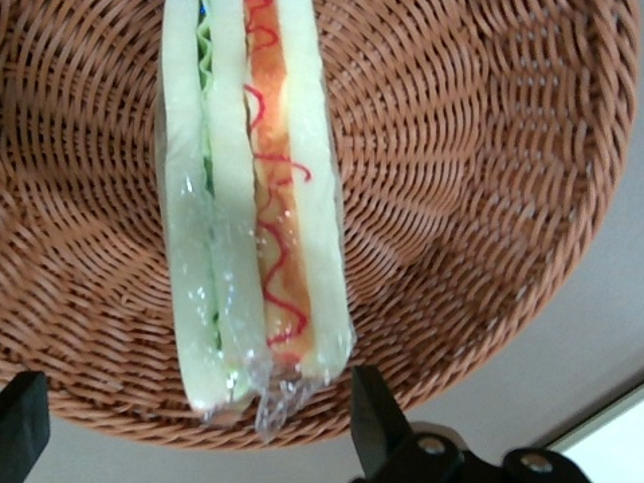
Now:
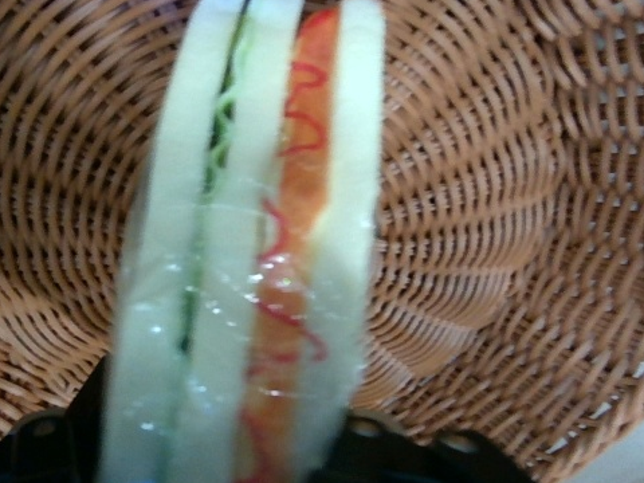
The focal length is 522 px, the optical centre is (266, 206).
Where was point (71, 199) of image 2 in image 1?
[107, 136]
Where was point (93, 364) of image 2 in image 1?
[139, 277]
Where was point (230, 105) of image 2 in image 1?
[207, 31]
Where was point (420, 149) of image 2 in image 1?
[364, 58]
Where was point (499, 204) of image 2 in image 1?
[438, 98]
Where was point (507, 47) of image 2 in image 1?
out of view
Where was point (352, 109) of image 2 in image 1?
[292, 18]
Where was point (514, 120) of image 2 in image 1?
[436, 27]
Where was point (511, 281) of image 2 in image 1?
[466, 167]
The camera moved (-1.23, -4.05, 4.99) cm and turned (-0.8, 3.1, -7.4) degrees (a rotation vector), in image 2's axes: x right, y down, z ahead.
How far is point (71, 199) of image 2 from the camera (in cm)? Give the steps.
Same point in image 1: (107, 136)
Lens distortion: small
With the camera's turn undone = (107, 136) rotated by (0.8, -3.1, 7.4) degrees = (86, 105)
Shift in y = 105 - 199 = -94 px
Pixels from centre = 105 - 206 = -101 px
Depth = (focal length * move down - pixels from centre * move ahead) / shift = (522 * (-4.05) - (-101) * 4.99) / (-94) = (-2114.1 - (-503.99)) / (-94) = -1610.11 / (-94) = 17.1 cm
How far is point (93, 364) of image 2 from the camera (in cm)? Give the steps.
Same point in image 1: (139, 277)
Lens distortion: small
With the camera's turn undone = (139, 277) rotated by (0.8, -3.1, 7.4) degrees = (101, 252)
Shift in y = 252 - 364 = -112 px
Pixels from centre = 252 - 206 = 46 px
Depth = (focal length * move down - pixels from centre * move ahead) / shift = (522 * (-4.05) - 46 * 4.99) / (-112) = (-2114.1 - 229.54) / (-112) = -2343.64 / (-112) = 20.9 cm
